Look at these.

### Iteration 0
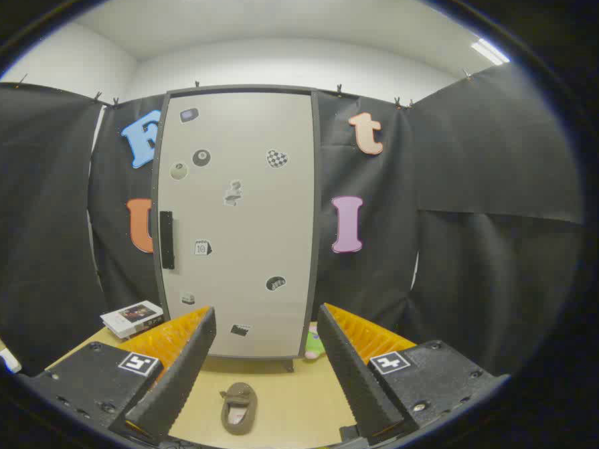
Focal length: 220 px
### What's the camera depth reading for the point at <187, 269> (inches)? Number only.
17.7

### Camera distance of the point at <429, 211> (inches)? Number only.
38.8

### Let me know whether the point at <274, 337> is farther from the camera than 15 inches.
Yes


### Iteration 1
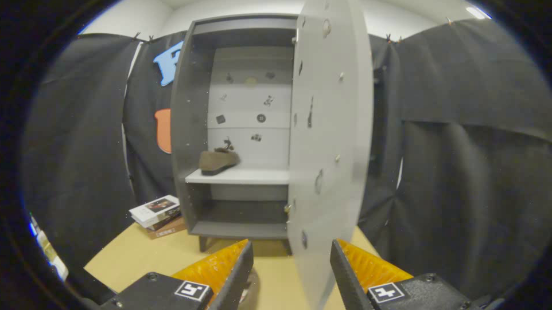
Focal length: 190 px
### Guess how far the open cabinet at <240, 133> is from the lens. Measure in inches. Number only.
31.8

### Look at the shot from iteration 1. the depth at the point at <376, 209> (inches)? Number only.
45.8

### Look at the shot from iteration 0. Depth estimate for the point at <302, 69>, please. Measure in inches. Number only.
47.4


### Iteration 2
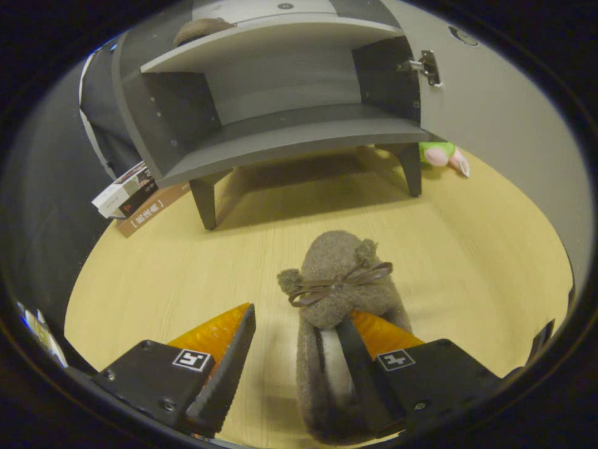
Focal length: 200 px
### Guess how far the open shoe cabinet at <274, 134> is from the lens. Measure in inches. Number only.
9.8


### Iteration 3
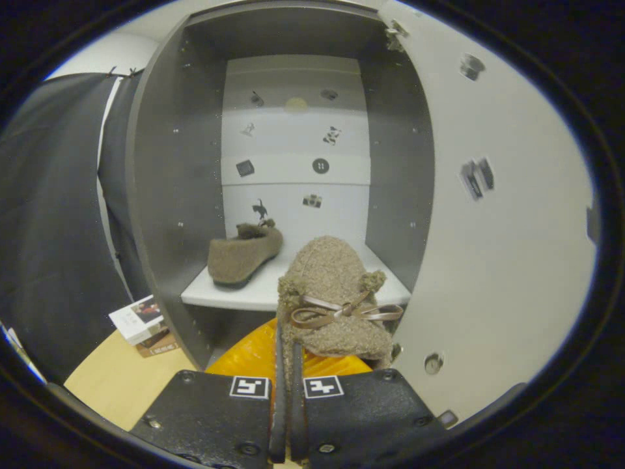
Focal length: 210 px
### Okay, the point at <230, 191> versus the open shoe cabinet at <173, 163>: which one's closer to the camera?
open shoe cabinet at <173, 163>


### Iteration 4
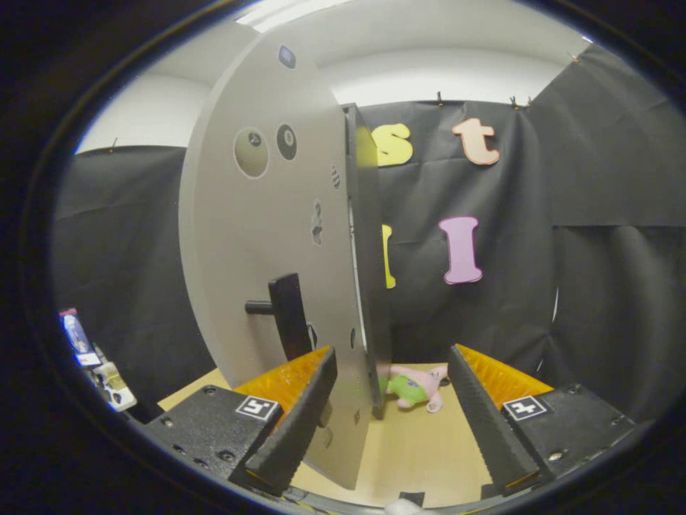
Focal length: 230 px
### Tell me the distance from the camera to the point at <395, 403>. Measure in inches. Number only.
24.9

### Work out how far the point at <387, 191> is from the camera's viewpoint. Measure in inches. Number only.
39.3

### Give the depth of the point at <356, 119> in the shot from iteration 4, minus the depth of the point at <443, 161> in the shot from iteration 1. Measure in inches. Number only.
-10.2

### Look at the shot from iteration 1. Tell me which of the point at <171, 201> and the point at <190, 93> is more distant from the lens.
point at <171, 201>


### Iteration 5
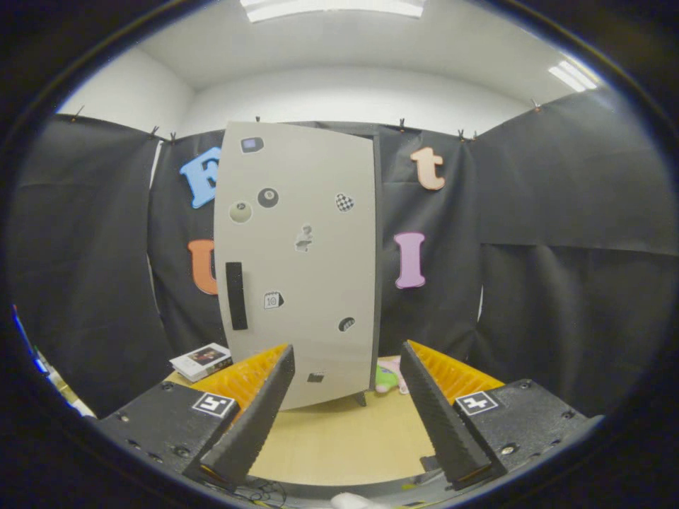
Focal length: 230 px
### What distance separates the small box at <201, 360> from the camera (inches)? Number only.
27.4

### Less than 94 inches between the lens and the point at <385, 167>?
Yes

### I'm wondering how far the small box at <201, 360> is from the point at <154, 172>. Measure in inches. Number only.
45.5

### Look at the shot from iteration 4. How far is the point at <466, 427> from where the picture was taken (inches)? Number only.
16.3

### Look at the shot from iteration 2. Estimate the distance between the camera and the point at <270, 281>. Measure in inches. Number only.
8.8

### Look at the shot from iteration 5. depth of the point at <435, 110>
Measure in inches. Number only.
45.6

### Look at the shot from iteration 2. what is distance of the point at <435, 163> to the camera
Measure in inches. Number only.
11.8

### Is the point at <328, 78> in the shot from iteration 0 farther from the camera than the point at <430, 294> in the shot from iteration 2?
Yes

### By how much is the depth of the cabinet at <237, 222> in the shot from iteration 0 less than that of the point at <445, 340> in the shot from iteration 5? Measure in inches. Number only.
29.3

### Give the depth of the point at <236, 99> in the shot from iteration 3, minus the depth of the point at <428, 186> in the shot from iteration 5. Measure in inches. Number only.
-29.1

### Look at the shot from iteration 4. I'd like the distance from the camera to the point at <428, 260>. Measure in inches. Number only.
38.1

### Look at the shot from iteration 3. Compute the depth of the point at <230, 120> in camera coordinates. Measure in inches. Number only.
16.8

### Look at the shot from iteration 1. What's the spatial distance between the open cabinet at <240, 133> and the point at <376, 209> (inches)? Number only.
42.9

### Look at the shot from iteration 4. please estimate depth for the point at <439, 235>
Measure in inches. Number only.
37.1

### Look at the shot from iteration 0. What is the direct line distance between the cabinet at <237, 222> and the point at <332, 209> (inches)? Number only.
32.2

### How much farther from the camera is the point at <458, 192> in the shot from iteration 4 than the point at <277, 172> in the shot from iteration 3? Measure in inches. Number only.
16.6

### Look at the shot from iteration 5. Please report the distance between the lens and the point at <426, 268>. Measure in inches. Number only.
46.3

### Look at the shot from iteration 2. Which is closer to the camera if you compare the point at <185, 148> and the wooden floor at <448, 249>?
wooden floor at <448, 249>

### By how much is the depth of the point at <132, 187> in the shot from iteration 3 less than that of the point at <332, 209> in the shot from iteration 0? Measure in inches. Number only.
40.9

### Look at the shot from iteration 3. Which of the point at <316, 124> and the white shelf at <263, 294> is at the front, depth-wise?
white shelf at <263, 294>

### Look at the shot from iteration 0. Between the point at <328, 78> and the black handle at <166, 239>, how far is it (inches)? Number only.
61.8

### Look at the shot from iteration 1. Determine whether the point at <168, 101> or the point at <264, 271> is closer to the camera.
point at <264, 271>

